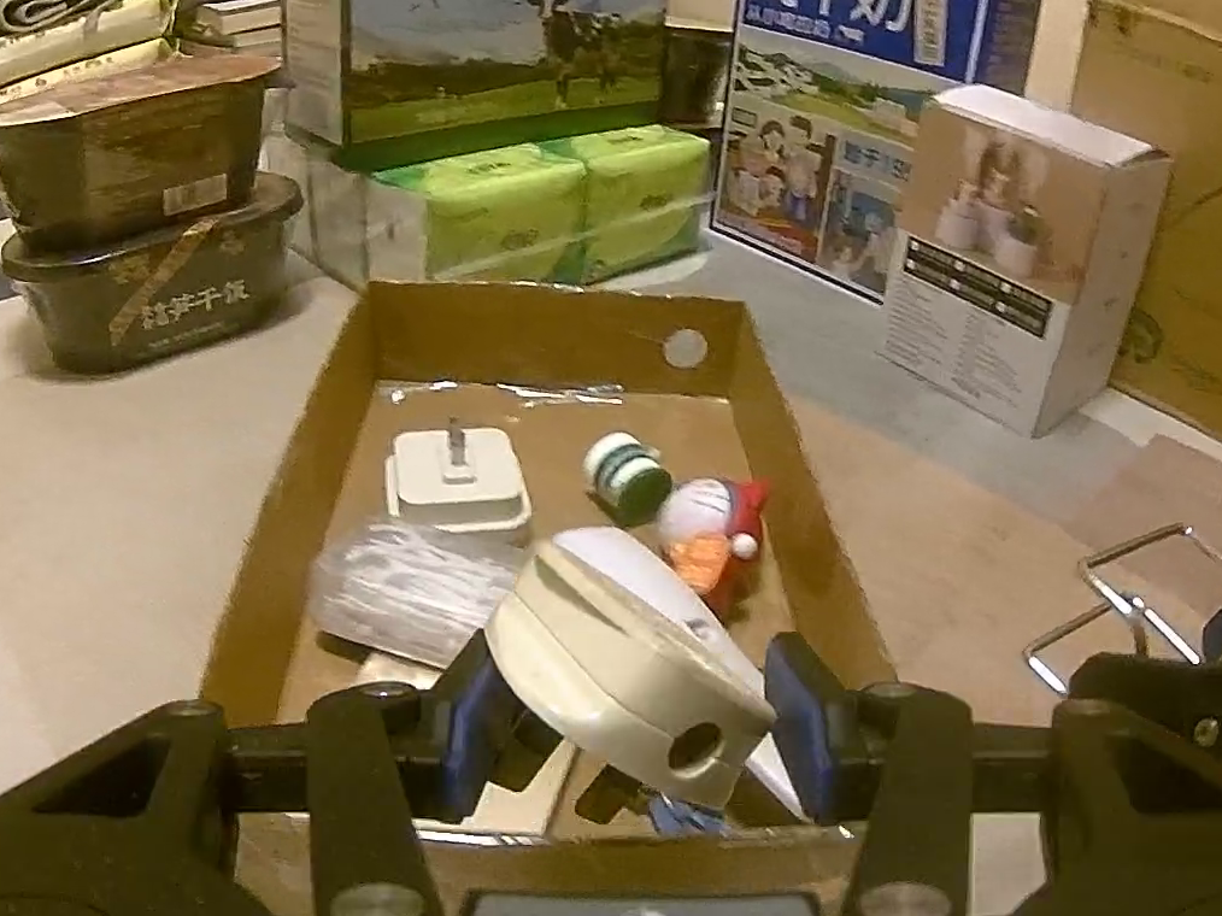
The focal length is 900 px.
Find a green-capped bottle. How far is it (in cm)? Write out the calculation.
Position in the image: (626, 482)
Opposite edges: (598, 508), (654, 452)
Apparent size = √((654 − 598)² + (508 − 452)²) = 79 px
Real size ≈ 3.7 cm
Depth = focal length × real size ÷ apparent size = 900 × 3.7 ÷ 79 = 42.2 cm
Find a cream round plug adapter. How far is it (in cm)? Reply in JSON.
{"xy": [626, 663], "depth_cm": 12.6}
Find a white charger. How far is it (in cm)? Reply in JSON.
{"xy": [457, 482], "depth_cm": 38.8}
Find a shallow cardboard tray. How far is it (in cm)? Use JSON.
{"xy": [306, 464], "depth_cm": 35.9}
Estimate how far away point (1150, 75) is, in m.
0.504
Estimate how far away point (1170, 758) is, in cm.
7.8
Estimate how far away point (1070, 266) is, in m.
0.470
